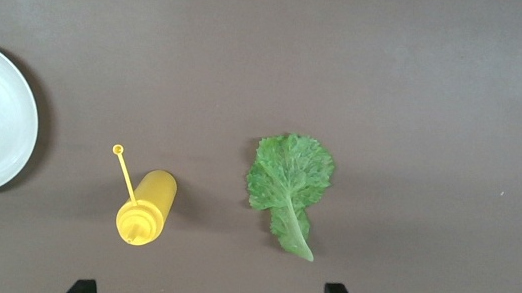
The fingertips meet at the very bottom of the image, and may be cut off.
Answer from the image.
### How far apart are the fingertips and the yellow squeeze bottle located at (142, 216) (cm)? Reply in plain English.
I estimate 23.1 cm.

### How far apart are the fingertips and the green lettuce leaf located at (291, 171) (cm)? Reply in plain English.
I estimate 36.2 cm.

